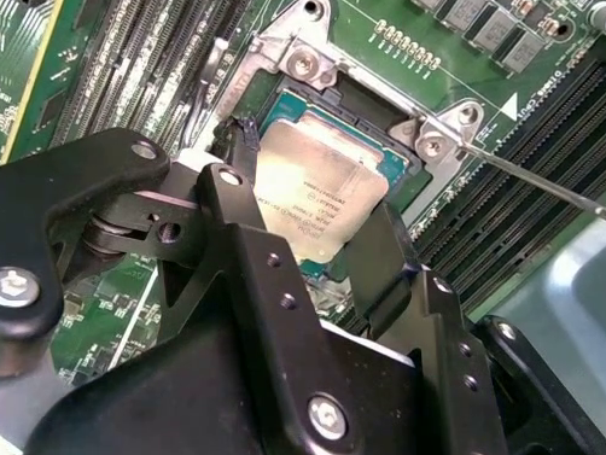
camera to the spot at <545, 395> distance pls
Around 10.4 cm
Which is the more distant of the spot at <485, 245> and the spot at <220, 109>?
The spot at <485, 245>
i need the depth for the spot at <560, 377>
Around 15.7 cm
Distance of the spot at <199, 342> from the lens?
Around 7.3 cm
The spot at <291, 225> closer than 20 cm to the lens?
Yes
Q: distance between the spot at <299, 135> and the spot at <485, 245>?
Around 7.9 cm
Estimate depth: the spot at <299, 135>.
Around 14.3 cm
